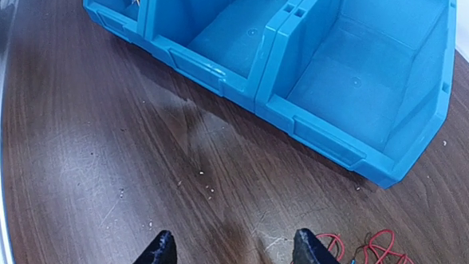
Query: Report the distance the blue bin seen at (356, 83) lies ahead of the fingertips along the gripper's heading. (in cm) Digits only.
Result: 22.6
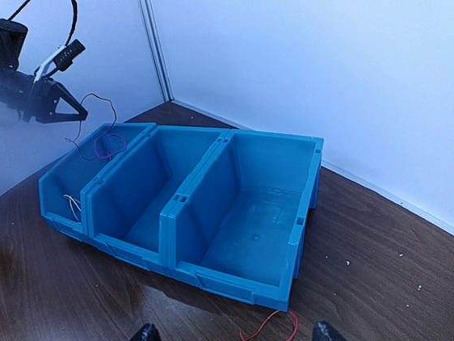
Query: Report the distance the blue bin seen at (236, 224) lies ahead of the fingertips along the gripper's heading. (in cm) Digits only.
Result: 31.6
